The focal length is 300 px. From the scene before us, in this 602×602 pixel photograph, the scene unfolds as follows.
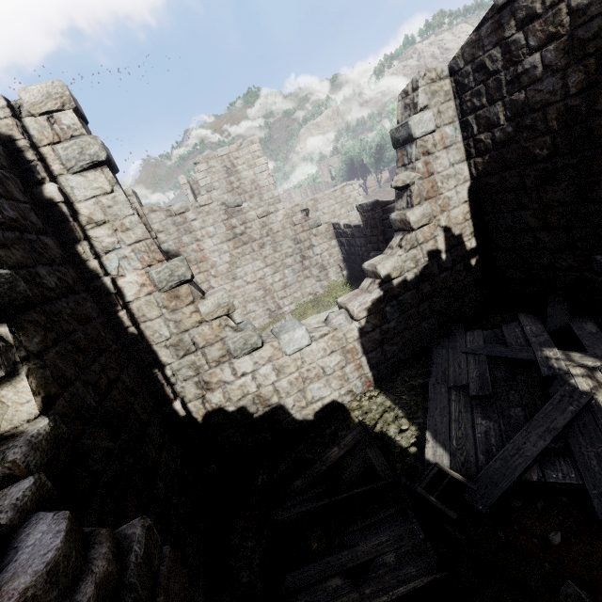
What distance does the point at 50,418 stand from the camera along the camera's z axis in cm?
277

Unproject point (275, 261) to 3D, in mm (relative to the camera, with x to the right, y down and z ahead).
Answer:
(-1354, -2044, 15758)

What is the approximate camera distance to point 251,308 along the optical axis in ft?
51.8

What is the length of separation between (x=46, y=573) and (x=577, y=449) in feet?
19.0

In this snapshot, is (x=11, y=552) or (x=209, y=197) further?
(x=209, y=197)

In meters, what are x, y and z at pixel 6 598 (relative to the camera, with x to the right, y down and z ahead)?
(-1.31, 1.32, 1.33)

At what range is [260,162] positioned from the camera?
19.0 metres

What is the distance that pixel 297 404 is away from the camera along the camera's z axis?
7.06m

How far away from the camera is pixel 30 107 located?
15.9 feet

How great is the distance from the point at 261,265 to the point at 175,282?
32.3 feet

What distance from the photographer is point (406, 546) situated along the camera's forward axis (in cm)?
396

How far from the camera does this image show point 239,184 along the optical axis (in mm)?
19188

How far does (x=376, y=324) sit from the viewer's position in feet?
24.3

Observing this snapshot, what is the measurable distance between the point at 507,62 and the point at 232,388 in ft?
28.2

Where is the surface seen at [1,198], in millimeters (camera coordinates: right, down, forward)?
(-3795, -1293, 3812)

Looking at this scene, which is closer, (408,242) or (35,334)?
(35,334)

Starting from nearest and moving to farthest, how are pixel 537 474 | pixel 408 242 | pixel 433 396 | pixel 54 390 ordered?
pixel 54 390 → pixel 537 474 → pixel 433 396 → pixel 408 242

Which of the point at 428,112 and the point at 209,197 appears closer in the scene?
the point at 428,112

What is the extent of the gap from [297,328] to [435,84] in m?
6.46

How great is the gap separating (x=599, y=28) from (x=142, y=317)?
894 cm

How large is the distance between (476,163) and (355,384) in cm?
617

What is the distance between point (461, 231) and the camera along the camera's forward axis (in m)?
7.83

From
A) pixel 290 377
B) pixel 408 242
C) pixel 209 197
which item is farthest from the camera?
pixel 209 197
